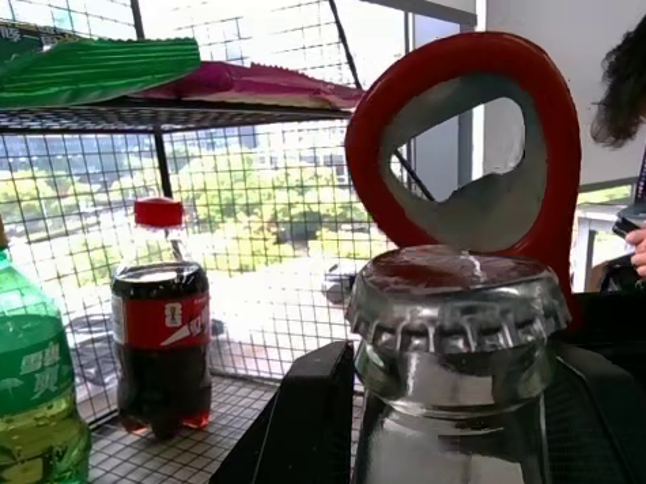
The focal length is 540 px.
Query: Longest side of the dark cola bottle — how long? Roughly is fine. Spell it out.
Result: sixteen centimetres
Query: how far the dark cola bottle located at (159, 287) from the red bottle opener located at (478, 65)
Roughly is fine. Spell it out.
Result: thirty centimetres
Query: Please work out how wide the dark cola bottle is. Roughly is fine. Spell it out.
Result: six centimetres
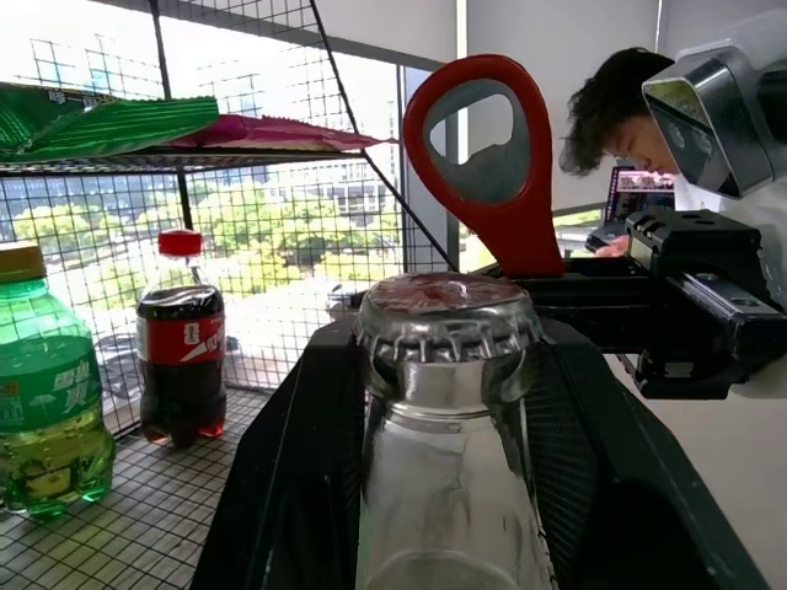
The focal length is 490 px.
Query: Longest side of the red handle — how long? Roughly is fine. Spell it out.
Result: five centimetres
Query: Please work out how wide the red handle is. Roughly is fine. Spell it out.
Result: three centimetres
